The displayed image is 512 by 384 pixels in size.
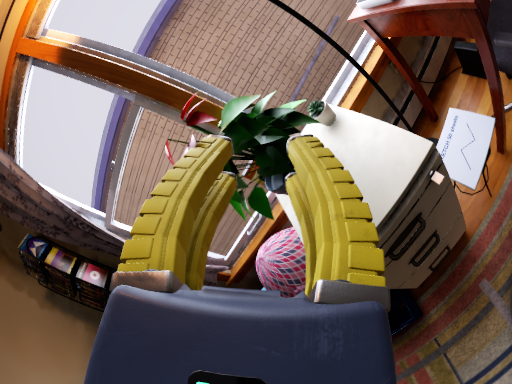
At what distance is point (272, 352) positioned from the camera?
1.56 inches

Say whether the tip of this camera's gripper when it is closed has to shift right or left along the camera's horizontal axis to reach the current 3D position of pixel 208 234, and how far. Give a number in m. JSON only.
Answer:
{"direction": "left", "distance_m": 0.031}

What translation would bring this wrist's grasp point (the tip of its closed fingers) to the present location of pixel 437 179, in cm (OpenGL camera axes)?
(32.2, 0.4, -12.5)

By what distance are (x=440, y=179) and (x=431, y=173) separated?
21 mm

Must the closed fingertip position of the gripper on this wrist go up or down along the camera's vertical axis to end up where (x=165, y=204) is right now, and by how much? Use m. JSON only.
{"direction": "down", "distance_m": 0.024}

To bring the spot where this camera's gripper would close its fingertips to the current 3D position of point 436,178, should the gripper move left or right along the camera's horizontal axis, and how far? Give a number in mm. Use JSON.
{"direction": "right", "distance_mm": 322}

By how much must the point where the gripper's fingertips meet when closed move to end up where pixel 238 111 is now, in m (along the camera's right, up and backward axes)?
(-0.035, 0.126, -0.207)

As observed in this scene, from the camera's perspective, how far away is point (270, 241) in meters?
0.75

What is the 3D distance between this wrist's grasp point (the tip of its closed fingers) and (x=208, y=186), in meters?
0.05

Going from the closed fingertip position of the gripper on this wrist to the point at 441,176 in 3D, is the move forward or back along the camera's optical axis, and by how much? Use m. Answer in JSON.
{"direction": "forward", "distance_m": 0.119}

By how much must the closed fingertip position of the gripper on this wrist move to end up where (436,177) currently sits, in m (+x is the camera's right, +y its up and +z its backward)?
(0.322, 0.008, -0.128)

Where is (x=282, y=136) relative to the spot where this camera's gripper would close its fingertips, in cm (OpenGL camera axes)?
(4.6, 8.4, -22.6)

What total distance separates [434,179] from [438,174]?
0.01 metres

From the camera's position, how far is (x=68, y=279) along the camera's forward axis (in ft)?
2.55

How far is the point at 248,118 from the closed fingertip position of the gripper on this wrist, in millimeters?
233

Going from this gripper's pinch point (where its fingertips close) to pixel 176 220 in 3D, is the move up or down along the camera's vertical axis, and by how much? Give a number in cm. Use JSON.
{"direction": "down", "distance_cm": 3.0}

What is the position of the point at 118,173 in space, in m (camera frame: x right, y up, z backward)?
(-0.656, 0.088, -0.837)

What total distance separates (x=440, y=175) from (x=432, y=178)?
1.8 centimetres

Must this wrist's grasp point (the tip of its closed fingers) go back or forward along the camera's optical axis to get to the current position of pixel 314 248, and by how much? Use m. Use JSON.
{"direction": "back", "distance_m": 0.043}

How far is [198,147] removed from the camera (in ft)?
0.41
